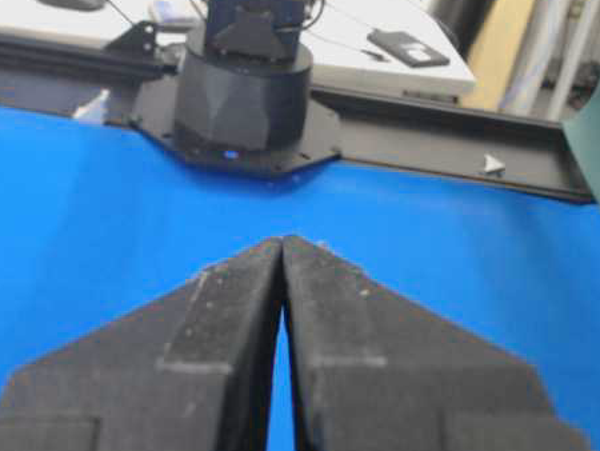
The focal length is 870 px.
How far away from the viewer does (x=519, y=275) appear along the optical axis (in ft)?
2.431

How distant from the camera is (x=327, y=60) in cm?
118.6

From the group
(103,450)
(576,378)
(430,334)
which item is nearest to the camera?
(103,450)

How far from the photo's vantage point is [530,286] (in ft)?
2.392

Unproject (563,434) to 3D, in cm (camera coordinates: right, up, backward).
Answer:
(2.5, -2.0, -8.2)

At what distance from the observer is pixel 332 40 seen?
1.264 meters

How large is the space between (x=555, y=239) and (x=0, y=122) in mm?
525

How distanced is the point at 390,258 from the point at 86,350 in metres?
0.634

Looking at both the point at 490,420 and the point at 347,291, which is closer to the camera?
the point at 490,420

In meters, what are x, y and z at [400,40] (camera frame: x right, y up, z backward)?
(0.151, 0.277, -1.301)

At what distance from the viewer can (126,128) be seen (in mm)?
854

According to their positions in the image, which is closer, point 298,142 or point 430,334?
point 430,334

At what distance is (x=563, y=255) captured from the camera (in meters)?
0.782

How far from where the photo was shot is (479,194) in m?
0.857

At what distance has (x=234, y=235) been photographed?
0.696 m

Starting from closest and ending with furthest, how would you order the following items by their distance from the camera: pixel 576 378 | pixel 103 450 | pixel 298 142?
pixel 103 450 → pixel 576 378 → pixel 298 142

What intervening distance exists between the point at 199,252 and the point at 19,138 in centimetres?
23.1

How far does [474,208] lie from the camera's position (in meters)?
0.828

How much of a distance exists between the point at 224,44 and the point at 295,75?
0.070 meters

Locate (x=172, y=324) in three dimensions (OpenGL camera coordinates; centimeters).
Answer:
(-1.6, -1.3, -11.0)

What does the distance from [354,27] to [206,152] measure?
637 mm

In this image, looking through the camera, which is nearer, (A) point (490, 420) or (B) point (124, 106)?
(A) point (490, 420)

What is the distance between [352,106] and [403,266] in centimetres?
32.6
